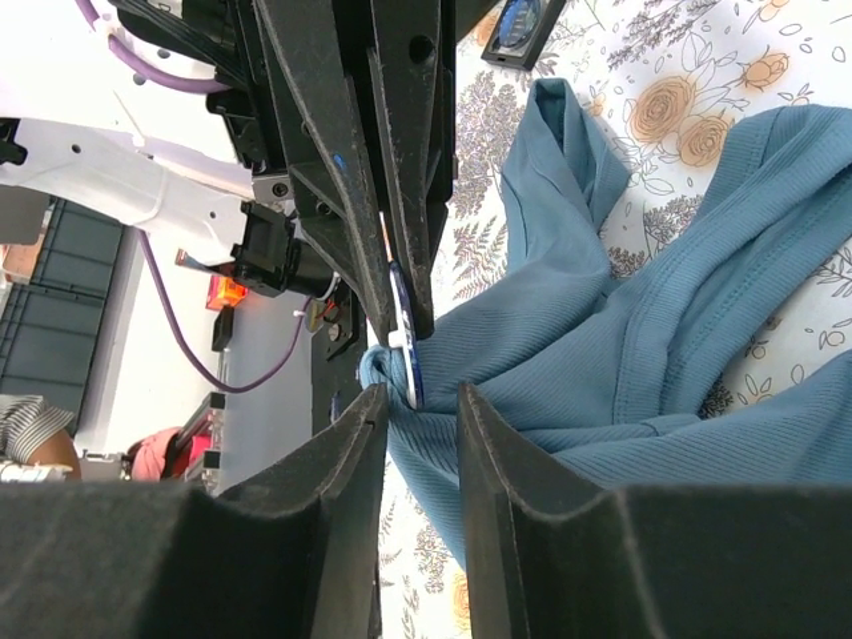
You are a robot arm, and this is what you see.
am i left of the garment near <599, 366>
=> yep
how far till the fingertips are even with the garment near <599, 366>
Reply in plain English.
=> For the fingertips to be even with the garment near <599, 366>, the arm must advance 42 millimetres.
